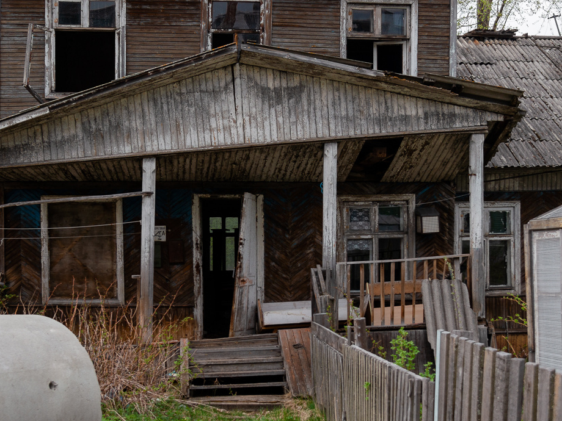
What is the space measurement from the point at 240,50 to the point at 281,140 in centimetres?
137

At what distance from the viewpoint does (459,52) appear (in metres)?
17.0

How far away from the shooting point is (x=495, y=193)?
14.0 meters

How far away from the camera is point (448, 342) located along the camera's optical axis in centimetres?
442

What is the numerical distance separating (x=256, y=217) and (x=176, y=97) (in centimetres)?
328

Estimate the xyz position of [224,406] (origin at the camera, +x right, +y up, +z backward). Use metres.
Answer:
(-0.75, -2.58, -9.43)

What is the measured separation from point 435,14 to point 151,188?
640 cm

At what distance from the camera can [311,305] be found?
1084cm

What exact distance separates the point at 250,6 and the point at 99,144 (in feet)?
14.3

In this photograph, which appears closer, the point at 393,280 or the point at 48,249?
the point at 393,280

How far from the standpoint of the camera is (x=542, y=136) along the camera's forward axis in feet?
46.6

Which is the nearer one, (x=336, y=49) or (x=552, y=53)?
(x=336, y=49)

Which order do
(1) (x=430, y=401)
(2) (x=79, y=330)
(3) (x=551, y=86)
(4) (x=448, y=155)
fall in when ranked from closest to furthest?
(1) (x=430, y=401) < (2) (x=79, y=330) < (4) (x=448, y=155) < (3) (x=551, y=86)

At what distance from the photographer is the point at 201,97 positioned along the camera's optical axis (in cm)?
1035

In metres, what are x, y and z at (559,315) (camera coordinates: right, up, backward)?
(2.23, -0.84, -5.87)

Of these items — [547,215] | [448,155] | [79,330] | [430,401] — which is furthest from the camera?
[448,155]

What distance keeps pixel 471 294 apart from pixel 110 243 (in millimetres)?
6210

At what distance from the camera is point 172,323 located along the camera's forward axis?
11.6 m

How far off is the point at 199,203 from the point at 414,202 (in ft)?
13.1

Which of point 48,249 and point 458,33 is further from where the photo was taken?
point 458,33

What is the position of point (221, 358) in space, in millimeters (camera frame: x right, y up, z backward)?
(-843, -2089, -10131)

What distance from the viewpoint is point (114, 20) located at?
12.8 metres

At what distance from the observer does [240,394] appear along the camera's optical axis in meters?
10.1
